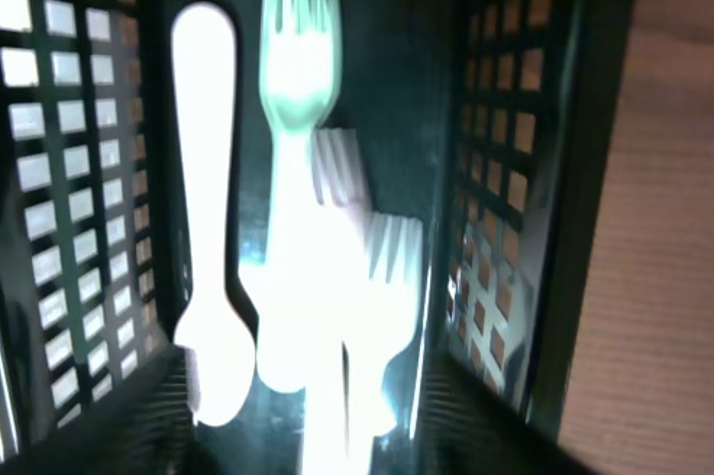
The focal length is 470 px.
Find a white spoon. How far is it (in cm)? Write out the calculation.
Position in the image: (212, 332)
Opposite edges: (193, 5), (219, 424)
Size in pixels = sqrt((219 - 193)^2 + (424 - 5)^2) = 420 px
True size: about 16.1 cm
Depth = focal length * true size / size in pixels = 470 * 16.1 / 420 = 18.0 cm
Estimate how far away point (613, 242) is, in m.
0.166
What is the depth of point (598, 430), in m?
0.185
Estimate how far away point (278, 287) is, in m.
0.172
